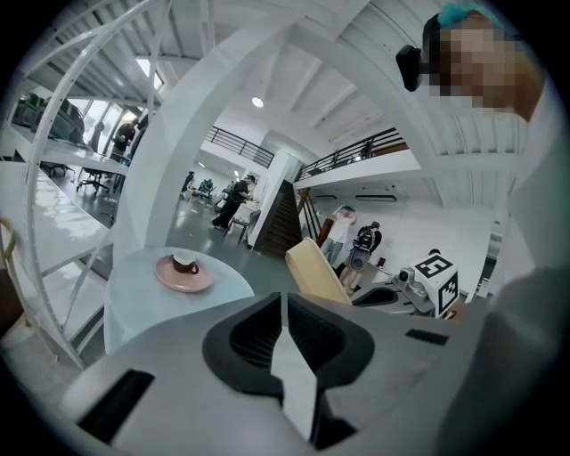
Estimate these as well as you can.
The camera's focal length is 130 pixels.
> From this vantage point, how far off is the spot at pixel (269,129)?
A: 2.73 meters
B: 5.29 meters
B: 5.29 meters
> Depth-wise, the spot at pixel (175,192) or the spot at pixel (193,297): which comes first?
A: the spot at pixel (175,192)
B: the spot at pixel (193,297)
B: the spot at pixel (193,297)
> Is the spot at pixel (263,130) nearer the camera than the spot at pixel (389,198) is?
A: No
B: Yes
A: No
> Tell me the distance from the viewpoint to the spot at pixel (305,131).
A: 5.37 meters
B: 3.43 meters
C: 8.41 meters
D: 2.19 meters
A: 5.37 meters
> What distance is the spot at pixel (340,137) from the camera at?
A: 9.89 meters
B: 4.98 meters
B: 4.98 meters
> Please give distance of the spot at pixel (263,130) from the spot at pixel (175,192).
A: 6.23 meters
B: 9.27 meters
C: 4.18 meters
A: 6.23 meters
